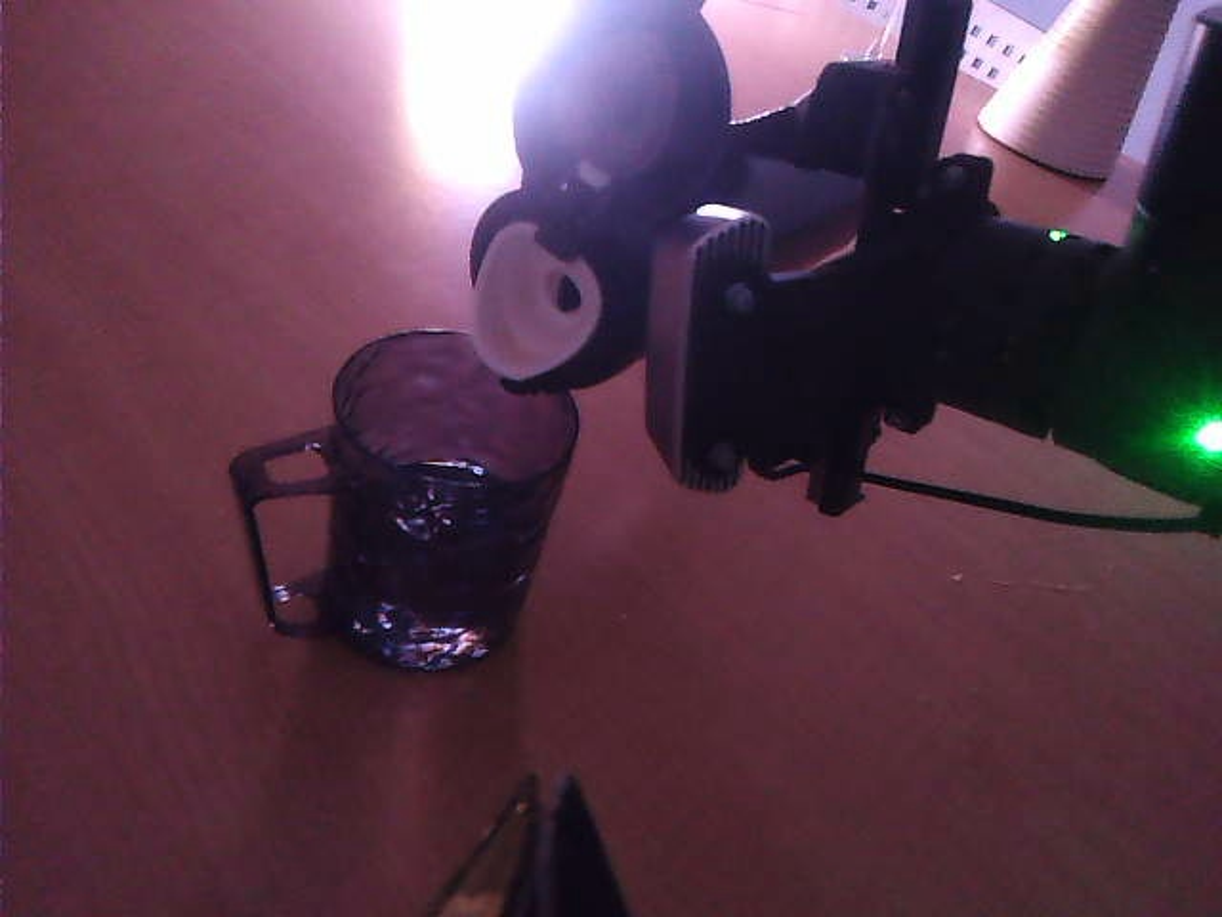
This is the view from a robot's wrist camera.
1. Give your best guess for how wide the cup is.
About 8.9 centimeters, judging by the image.
